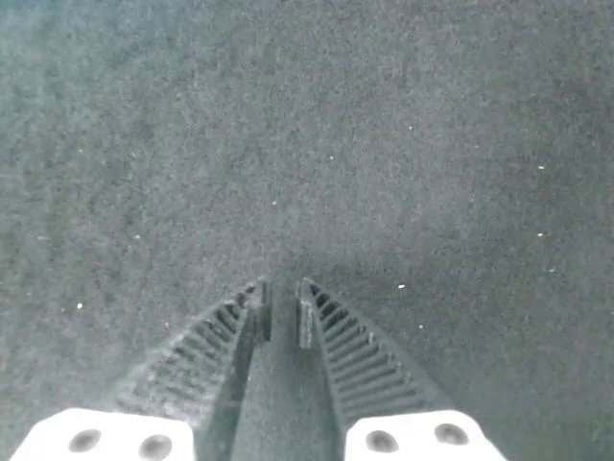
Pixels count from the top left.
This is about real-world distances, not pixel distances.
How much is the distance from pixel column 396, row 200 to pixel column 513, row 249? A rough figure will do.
43 millimetres
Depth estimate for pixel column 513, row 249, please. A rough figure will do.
148 millimetres
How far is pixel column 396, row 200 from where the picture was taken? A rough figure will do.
148 millimetres
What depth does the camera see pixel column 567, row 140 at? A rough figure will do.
152 millimetres
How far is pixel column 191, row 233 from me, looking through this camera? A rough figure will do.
146 millimetres
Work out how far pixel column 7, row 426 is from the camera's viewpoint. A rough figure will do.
138 millimetres
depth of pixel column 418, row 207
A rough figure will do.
148 millimetres
